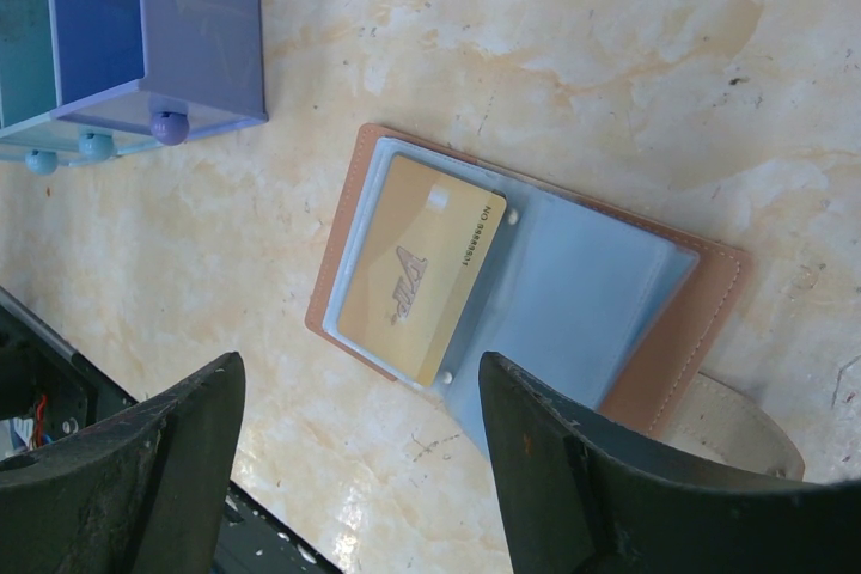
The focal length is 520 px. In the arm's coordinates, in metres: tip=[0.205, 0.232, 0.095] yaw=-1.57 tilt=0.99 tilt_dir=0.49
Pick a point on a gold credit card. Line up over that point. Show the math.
Gold credit card: at (433, 226)
Where the gripper would land: (471, 336)
Error right in the image ≈ -0.014 m
Error up in the image ≈ 0.044 m
Image right, in the arm's axes = (cos(yaw), sin(yaw)) = (cos(-1.57), sin(-1.57)) = (0.001, -1.000)
Image up, in the arm's axes = (-sin(yaw), cos(yaw)) = (1.000, 0.001)
Move = error right × image right + error up × image up = -0.014 × (0.001, -1.000) + 0.044 × (1.000, 0.001) = (0.044, 0.014) m
Target = tip + move = (0.205, 0.232) + (0.044, 0.014) = (0.249, 0.246) m
Length of the move = √(0.044² + 0.014²) = 0.046 m
Already lined up (within 0.02 m)? 0.046 ≥ 0.02, so no
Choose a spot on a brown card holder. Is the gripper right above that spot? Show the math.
Brown card holder: at (661, 365)
Where the gripper would land: (471, 336)
Error right in the image ≈ 0.068 m
Error up in the image ≈ -0.006 m
Image right, in the arm's axes = (cos(yaw), sin(yaw)) = (cos(-1.57), sin(-1.57)) = (0.001, -1.000)
Image up, in the arm's axes = (-sin(yaw), cos(yaw)) = (1.000, 0.001)
Move = error right × image right + error up × image up = 0.068 × (0.001, -1.000) + (-0.006) × (1.000, 0.001) = (-0.006, -0.068) m
Target = tip + move = (0.205, 0.232) + (-0.006, -0.068) = (0.199, 0.164) m
Length of the move = √((-0.006)² + (-0.068)²) = 0.068 m
Lined up (within 0.02 m)? 0.068 ≥ 0.02, so no
